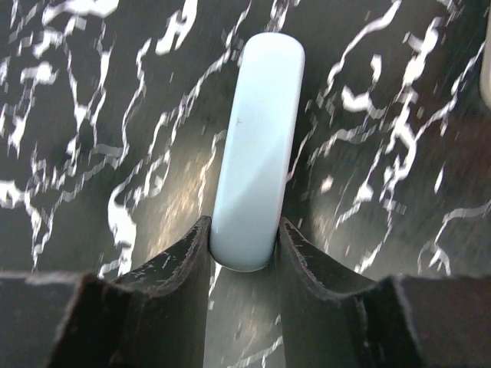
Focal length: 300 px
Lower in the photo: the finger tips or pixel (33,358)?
pixel (33,358)
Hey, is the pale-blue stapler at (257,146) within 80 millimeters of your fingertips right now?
yes
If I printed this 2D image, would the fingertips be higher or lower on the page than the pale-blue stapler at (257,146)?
lower
